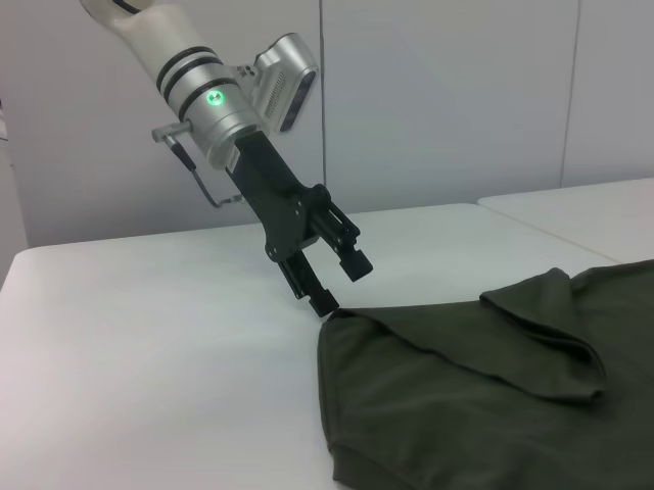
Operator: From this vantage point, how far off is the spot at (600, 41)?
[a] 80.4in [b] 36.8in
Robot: [b] 36.8in
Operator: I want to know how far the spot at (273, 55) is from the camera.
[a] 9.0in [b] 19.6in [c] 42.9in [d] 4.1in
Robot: [b] 19.6in
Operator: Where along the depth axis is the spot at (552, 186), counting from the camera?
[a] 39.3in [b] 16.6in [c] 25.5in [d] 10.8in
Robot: [a] 39.3in
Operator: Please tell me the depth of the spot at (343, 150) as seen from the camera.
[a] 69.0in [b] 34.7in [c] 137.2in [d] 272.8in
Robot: [b] 34.7in
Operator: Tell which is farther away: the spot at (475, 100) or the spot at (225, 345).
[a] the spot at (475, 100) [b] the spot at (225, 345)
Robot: [a] the spot at (475, 100)
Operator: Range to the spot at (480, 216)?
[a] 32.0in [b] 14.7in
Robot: [a] 32.0in
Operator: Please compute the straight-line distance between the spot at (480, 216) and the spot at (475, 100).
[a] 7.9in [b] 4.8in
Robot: [a] 7.9in
